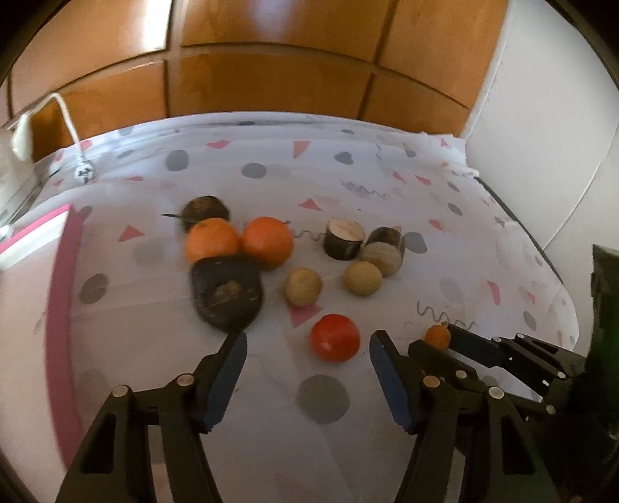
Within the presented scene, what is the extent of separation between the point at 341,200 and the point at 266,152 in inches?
4.65

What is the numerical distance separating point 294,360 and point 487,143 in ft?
2.492

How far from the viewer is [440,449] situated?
42mm

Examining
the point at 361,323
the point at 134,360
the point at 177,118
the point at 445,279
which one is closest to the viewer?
the point at 134,360

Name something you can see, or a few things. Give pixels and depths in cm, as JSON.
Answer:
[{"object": "red tomato", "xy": [335, 343], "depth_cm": 13.3}, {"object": "dark rounded vegetable", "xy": [226, 294], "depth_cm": 13.4}]

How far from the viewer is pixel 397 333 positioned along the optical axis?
16.5cm

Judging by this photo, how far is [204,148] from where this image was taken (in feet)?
0.809

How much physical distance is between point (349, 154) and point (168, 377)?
349 millimetres

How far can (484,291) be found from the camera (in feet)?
0.700

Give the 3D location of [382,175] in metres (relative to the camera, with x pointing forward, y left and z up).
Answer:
(0.327, -0.113, 0.142)

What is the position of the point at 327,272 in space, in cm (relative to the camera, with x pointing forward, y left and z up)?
(19.0, -1.6, -0.3)

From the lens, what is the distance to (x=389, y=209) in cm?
27.3

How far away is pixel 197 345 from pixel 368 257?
14.5 centimetres

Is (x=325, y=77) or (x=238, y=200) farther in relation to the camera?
(x=325, y=77)

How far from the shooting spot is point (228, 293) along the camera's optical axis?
13.4cm

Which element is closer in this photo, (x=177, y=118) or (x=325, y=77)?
(x=177, y=118)

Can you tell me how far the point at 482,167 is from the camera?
51.0cm

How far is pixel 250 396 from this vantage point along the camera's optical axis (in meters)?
0.118
